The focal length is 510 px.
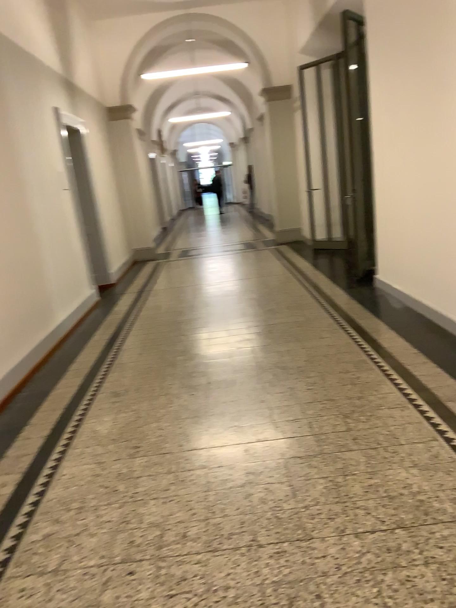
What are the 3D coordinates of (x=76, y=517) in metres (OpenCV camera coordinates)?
(-0.71, 1.00, 2.34)

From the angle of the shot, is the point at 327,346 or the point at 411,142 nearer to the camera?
the point at 327,346

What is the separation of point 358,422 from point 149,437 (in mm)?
1217

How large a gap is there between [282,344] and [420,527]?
239cm

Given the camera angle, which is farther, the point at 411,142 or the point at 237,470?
the point at 411,142

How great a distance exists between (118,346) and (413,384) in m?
2.66

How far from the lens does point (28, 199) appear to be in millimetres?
4711

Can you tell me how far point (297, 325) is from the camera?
4781 mm

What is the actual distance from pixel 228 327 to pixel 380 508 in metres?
2.92

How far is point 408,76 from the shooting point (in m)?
4.33

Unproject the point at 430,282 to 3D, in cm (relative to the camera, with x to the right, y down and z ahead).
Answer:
(179, -17, 451)

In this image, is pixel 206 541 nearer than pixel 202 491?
Yes

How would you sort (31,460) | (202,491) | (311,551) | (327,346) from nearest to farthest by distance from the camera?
1. (311,551)
2. (202,491)
3. (31,460)
4. (327,346)

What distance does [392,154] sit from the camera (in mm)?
4844

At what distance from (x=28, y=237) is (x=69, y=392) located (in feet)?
5.42

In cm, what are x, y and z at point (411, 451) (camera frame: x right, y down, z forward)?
(91, 75, 254)

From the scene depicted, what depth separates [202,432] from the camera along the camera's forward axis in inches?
118

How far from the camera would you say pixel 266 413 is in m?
3.13

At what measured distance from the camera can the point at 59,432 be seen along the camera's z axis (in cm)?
319

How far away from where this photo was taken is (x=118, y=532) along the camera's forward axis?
7.26 feet

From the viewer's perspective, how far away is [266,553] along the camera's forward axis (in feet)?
6.50

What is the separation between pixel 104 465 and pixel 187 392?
3.14 ft

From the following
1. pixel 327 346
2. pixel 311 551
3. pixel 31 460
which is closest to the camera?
pixel 311 551
